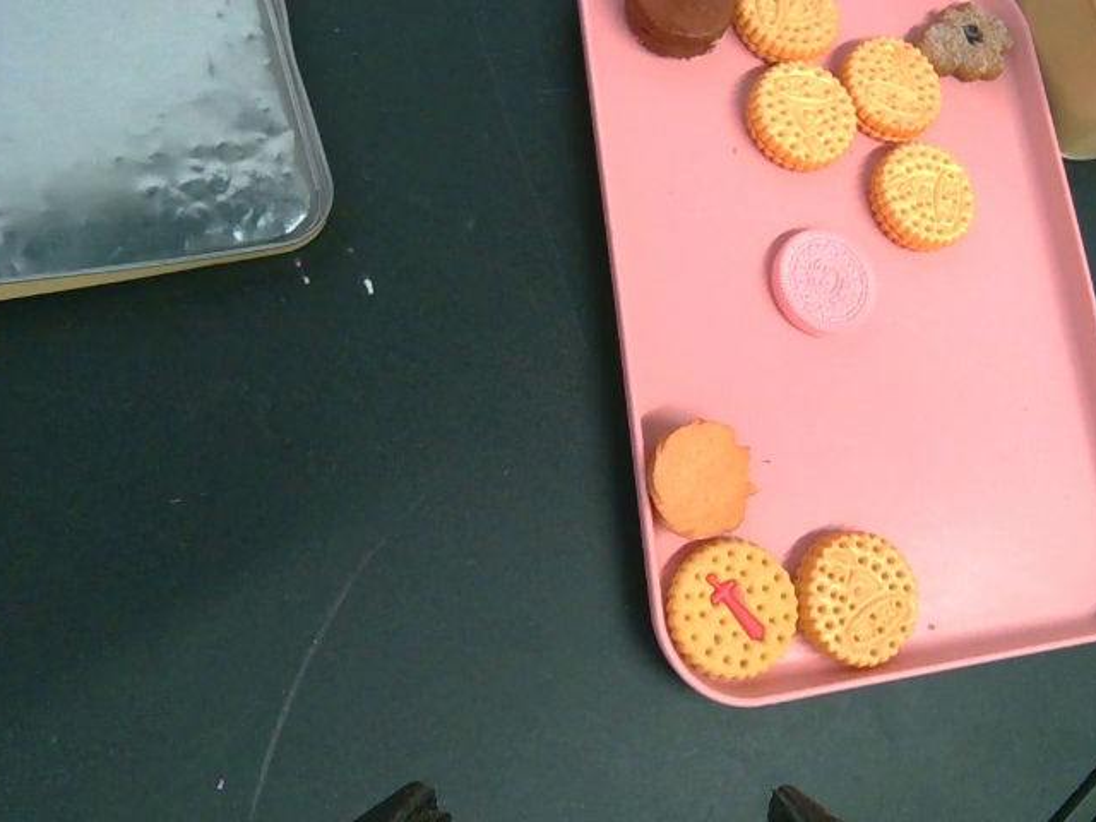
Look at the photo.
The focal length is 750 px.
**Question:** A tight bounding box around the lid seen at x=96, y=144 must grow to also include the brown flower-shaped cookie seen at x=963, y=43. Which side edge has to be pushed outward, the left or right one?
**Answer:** Right.

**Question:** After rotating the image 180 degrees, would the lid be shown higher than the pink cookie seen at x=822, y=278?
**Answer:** No.

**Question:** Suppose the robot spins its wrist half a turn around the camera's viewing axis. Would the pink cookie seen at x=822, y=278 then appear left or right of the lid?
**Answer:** Left.

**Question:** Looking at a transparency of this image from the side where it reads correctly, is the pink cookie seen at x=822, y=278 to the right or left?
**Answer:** Right.

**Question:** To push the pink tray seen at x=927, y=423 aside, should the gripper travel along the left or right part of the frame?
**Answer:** Right.

